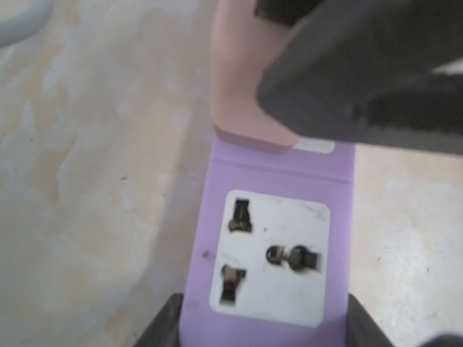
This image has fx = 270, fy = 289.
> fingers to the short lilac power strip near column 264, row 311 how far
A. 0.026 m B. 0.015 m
A
